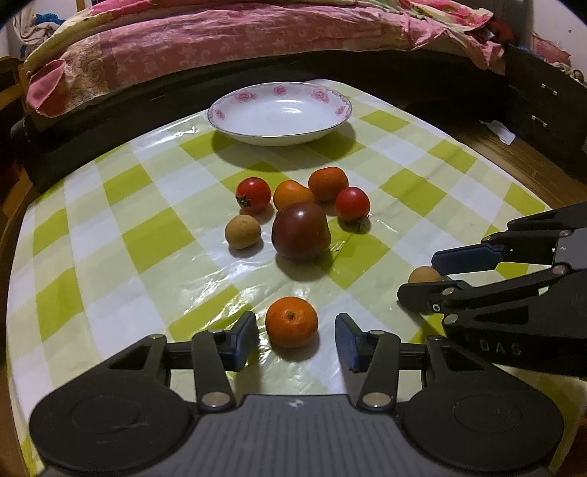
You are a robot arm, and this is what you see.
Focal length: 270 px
- Out of the surface at (x=251, y=192) and the surface at (x=382, y=325), which is closer in? Tell me briefly.
- The nearer one is the surface at (x=382, y=325).
- Tell me the distance from the camera to the white flowered plate. Use m. A rough figure will do. Tell me briefly. Write n/a for anything that's not in the picture.
- Looks like 0.35 m.
- How far back from the lens is the large dark tomato? Use m. A rough figure will do. Tell me briefly. Write n/a for anything that's not in the picture.
- The large dark tomato sits about 0.18 m away.
- Is there a small orange mandarin in view? (yes/no)
- Yes
- Hey, which is nearer the camera, the surface at (x=316, y=51) or the surface at (x=522, y=162)? Tell me briefly.
- Should be the surface at (x=316, y=51).
